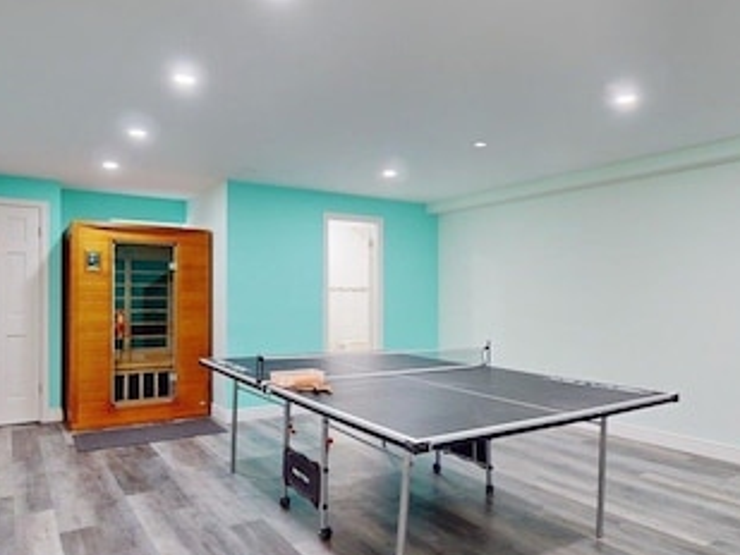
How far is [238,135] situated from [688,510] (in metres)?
3.87

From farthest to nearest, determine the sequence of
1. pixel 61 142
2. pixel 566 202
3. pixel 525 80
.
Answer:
pixel 566 202 → pixel 61 142 → pixel 525 80

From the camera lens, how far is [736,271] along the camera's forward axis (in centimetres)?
418

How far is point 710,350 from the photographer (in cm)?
433

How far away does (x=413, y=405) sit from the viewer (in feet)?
9.00

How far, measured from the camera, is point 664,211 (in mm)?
4707

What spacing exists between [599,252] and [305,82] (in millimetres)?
3331

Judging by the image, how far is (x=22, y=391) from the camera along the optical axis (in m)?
5.92

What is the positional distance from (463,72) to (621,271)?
2904 millimetres

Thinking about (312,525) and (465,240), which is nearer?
(312,525)

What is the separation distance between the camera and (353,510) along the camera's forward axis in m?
3.40

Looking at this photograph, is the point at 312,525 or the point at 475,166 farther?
the point at 475,166

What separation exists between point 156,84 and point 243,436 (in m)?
3.08

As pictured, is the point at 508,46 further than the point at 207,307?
No

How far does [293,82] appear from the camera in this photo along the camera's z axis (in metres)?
3.26

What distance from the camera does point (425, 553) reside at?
2.79 metres

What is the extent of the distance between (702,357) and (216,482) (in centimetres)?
379

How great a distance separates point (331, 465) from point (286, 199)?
2963 mm

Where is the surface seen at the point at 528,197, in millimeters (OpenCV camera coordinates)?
(1689, -833, 5931)

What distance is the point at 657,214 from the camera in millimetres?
4765

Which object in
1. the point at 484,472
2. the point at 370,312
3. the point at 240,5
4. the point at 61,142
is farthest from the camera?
the point at 370,312

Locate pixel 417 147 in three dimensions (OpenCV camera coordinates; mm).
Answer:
(405, -1013, 4531)

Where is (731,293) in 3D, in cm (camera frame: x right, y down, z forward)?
(283, 12, 421)
